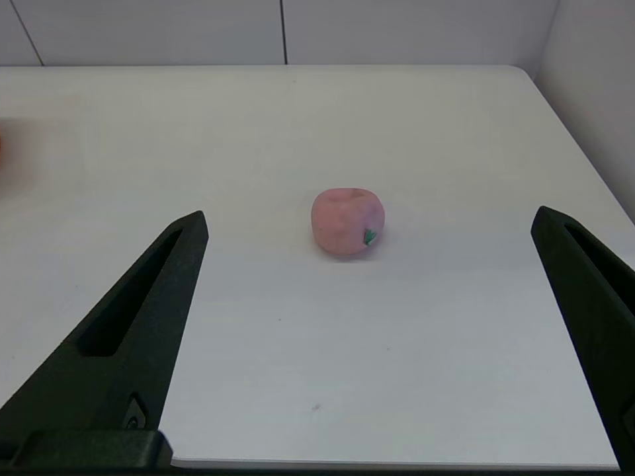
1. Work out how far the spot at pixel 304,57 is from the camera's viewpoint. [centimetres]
The spot at pixel 304,57 sits about 67.4 cm away.
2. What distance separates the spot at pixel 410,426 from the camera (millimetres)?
I'd estimate 279 mm.
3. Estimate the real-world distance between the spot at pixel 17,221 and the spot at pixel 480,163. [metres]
My estimate is 0.500 m.
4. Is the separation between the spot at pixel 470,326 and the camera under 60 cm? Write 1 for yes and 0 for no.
1
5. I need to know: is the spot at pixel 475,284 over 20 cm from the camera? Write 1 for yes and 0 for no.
1
